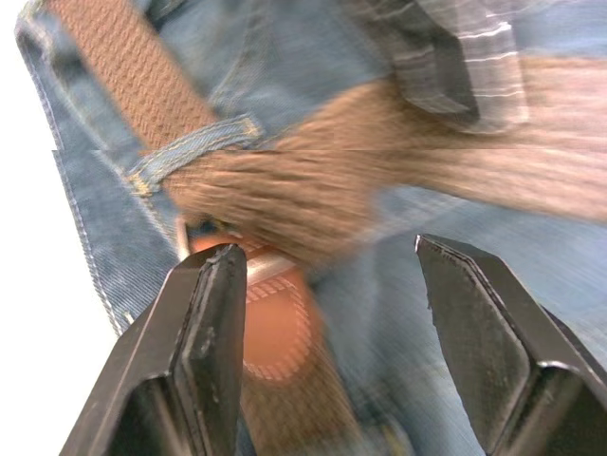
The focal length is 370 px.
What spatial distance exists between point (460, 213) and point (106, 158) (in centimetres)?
14.3

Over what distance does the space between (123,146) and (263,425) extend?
11.6 centimetres

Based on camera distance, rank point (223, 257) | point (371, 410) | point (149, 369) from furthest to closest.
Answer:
point (371, 410) → point (223, 257) → point (149, 369)

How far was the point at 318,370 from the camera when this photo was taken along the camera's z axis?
0.113 m

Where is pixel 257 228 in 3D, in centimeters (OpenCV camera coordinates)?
(-1.4, 0.1, 11.4)

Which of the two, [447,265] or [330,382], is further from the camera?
[330,382]

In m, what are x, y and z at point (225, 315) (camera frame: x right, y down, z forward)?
(-0.014, 0.017, 0.069)

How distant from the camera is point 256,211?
0.114 metres

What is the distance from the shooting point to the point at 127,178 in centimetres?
14.4

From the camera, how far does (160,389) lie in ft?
0.177

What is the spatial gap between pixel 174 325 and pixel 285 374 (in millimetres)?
61

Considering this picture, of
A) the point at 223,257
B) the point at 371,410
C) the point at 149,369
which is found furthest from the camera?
the point at 371,410

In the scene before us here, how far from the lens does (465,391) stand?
0.242 ft

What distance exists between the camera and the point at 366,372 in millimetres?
120

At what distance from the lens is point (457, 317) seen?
3.04 inches

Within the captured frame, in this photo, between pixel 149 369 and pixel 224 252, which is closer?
pixel 149 369

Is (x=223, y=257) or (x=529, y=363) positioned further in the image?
(x=223, y=257)

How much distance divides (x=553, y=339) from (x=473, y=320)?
0.57 inches

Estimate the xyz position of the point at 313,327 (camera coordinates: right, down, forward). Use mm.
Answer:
(3, 33, 119)

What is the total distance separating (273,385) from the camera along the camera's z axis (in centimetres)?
11.1

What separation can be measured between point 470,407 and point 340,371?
53mm

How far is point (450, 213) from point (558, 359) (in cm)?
7.1

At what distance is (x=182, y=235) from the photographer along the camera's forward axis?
0.136 m
